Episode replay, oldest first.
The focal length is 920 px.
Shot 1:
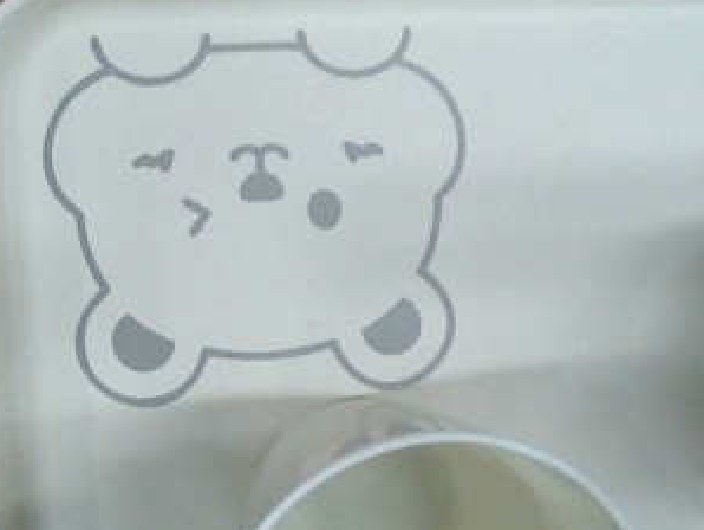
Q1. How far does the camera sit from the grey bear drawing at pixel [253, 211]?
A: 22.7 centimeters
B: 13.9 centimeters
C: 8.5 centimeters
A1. A

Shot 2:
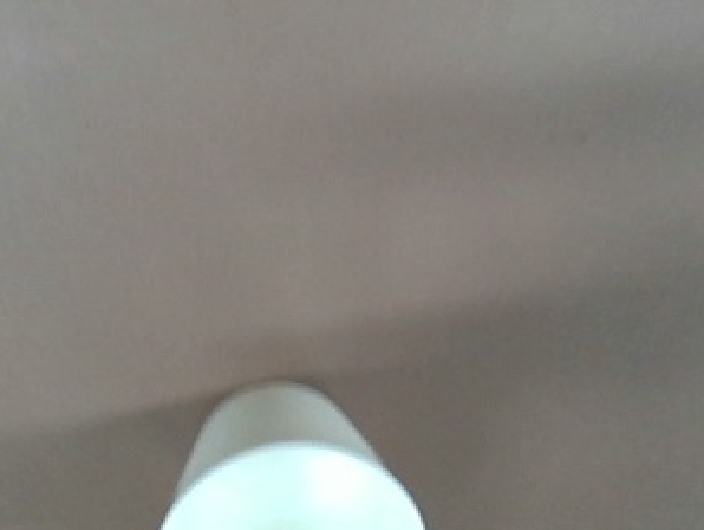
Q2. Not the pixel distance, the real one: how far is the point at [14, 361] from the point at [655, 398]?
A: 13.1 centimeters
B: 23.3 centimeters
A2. B

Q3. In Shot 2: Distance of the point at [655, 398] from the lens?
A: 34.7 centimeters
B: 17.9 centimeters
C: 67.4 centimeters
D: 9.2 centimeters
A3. A

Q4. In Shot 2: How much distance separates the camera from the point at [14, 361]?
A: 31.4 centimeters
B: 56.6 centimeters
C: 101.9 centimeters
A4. A

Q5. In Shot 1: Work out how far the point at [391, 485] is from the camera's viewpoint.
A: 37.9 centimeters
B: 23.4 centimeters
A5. B

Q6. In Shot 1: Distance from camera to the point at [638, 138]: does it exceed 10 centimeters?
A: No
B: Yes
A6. B

